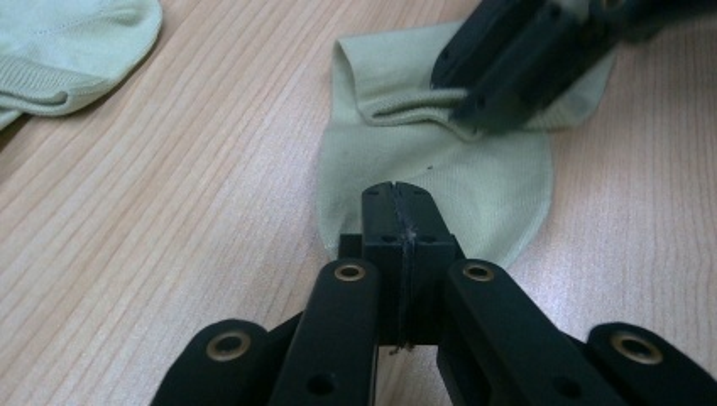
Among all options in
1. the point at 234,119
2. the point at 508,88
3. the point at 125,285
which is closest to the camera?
the point at 508,88

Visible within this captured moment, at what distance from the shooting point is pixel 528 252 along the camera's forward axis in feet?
0.340

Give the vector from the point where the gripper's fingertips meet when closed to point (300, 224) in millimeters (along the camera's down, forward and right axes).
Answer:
(-1, 2, -28)

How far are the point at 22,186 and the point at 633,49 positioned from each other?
239 millimetres

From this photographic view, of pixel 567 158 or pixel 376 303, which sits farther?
pixel 567 158

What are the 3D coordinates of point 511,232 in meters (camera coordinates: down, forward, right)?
(0.008, 0.096, 0.040)

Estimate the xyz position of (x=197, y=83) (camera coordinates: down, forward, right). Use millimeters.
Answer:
(-49, 149, -66)

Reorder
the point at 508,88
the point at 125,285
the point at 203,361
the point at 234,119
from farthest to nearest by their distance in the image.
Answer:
the point at 234,119, the point at 125,285, the point at 508,88, the point at 203,361

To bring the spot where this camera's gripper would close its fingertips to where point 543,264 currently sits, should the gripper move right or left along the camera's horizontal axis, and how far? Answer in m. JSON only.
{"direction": "right", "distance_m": 0.045}

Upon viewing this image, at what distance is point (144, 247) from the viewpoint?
0.377 feet

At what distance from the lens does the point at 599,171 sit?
123 mm

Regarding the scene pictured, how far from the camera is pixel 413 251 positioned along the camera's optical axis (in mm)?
75

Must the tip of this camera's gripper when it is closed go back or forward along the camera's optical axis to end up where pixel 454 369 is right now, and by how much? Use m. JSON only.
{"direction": "back", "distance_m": 0.043}

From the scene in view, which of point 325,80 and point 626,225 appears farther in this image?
point 325,80

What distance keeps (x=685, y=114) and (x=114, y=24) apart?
23.1 cm

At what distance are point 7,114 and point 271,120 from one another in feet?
0.324

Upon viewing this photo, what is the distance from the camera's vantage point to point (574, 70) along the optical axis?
10.0cm

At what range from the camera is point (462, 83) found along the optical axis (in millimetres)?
105

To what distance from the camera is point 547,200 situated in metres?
0.106

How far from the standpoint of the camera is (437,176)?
0.106 metres

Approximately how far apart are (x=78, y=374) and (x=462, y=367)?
100mm

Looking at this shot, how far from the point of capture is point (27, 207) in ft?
0.405

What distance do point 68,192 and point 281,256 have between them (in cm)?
8.0

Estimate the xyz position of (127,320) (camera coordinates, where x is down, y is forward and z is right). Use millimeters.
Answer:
(34, 104, -66)

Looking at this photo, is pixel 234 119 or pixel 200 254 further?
pixel 234 119

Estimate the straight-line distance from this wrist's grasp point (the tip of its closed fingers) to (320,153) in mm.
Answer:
36

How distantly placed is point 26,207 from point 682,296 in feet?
0.677
